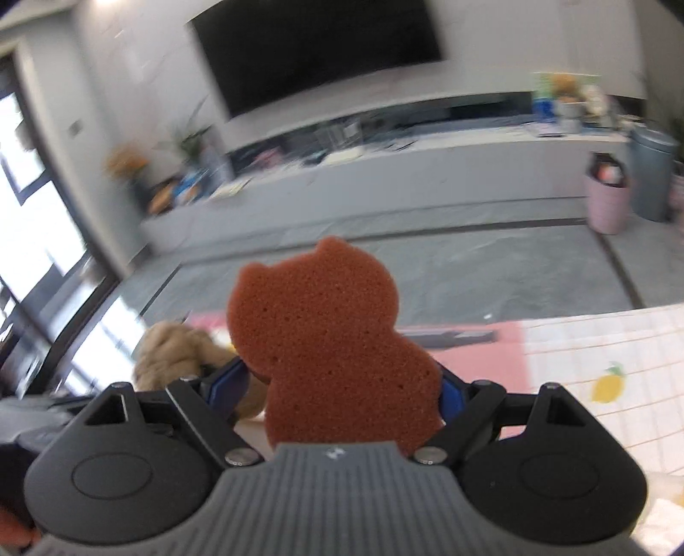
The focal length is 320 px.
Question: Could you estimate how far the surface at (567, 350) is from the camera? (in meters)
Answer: Depth: 0.333 m.

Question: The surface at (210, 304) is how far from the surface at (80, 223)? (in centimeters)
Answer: About 157.5 cm, straight-line.

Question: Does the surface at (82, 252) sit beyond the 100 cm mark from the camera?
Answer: Yep.

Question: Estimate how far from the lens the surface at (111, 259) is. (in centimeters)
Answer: About 206.0 cm.

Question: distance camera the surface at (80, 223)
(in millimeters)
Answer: It's about 1871 mm away.

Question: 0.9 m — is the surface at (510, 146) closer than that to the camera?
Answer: Nope.

